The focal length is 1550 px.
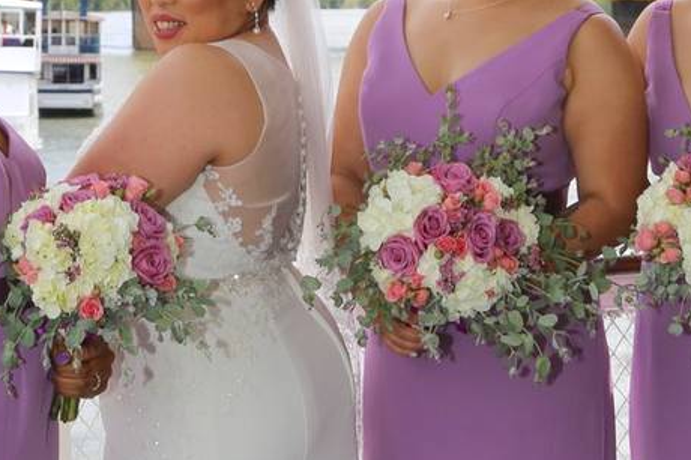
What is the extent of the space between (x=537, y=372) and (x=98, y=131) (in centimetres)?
64

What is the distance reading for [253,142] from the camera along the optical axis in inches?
77.1

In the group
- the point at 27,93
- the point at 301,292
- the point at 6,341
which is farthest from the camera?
the point at 27,93

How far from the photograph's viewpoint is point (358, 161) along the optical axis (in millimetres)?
2298

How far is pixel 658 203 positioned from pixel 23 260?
825 millimetres

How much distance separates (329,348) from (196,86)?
16.6 inches

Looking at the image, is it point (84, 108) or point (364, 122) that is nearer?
point (364, 122)

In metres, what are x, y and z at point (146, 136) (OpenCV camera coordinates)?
(-0.25, -0.12, 1.92)

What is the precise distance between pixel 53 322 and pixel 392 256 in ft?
1.40

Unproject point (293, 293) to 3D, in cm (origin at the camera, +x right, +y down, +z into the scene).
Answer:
(-7, 9, 209)

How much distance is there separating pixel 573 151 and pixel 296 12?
1.44ft

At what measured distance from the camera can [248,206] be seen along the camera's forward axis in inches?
78.1

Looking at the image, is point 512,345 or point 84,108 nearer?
point 512,345

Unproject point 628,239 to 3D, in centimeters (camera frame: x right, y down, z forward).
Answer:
(41, 1, 221)

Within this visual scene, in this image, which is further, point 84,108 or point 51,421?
point 84,108

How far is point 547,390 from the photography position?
2.19 m

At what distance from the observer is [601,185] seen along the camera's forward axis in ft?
7.10

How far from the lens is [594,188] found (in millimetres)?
2172

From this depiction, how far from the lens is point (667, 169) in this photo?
207 centimetres

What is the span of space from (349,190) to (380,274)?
0.34 metres

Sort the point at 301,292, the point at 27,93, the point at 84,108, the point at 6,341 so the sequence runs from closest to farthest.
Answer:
the point at 6,341, the point at 301,292, the point at 27,93, the point at 84,108

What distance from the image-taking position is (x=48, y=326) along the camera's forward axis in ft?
5.88

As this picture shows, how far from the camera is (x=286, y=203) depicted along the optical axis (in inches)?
80.2
